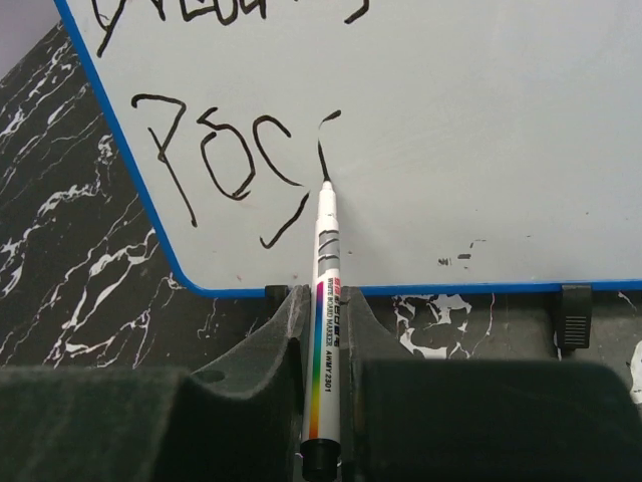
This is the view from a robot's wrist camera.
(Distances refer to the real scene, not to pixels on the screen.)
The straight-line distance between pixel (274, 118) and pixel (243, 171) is 0.032 m.
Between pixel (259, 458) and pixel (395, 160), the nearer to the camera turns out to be pixel (259, 458).
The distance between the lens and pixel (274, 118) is 0.202 m.
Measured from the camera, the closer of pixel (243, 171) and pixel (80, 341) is pixel (243, 171).
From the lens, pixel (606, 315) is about 0.209 m away.
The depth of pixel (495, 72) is 0.168 m.
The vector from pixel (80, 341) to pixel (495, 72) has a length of 0.316 m.
